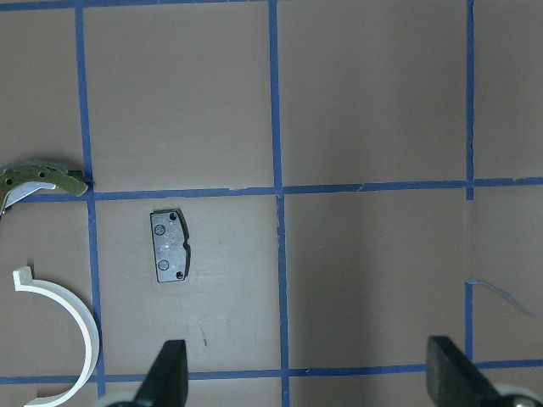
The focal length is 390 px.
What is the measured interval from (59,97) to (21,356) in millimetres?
339

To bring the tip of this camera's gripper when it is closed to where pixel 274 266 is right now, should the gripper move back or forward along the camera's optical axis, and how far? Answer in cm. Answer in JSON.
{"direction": "forward", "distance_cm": 34.6}

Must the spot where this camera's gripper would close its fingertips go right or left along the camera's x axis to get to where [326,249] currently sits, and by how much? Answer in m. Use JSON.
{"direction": "right", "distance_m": 0.055}

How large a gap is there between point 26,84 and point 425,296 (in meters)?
0.57

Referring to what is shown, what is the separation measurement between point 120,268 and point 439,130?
442 mm

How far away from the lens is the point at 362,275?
507mm

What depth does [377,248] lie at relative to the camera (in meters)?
0.51

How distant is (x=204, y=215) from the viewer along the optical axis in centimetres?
50.1

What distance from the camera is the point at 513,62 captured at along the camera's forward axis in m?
0.49

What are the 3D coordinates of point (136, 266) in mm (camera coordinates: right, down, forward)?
(-177, 79, 505)

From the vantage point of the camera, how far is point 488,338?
0.51 m

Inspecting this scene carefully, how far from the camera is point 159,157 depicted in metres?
0.50

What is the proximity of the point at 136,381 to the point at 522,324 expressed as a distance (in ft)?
1.68

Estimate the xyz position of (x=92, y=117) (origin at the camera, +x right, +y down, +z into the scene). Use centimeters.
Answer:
(-22.8, -11.0, 49.3)

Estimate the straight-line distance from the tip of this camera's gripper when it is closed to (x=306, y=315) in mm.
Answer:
362

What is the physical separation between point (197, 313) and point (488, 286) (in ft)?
1.24

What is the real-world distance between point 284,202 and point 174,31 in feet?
0.82

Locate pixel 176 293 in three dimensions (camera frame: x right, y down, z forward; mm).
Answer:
(-126, 115, 508)

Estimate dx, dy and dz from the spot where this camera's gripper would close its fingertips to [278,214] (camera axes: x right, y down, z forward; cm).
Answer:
(-0.6, -4.6, 34.2)

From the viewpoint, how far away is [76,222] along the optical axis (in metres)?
0.50

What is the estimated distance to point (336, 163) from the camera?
49.8 cm

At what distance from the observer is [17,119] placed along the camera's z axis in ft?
1.62
